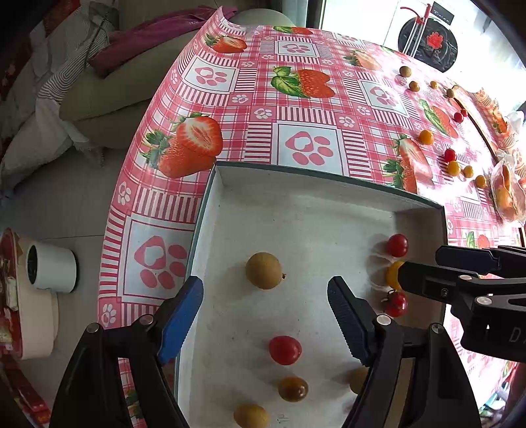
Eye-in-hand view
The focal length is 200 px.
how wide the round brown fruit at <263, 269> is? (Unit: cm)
Around 2.7 centimeters, I'd say.
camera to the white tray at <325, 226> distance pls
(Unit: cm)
The white tray at <325, 226> sits about 16.6 centimeters away.
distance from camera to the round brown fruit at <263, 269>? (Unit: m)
It's about 0.136 meters away.
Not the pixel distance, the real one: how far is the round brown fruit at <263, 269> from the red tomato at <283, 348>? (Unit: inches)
It comes to 2.3 inches.
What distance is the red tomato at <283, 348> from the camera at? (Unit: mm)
Roughly 122 millimeters.
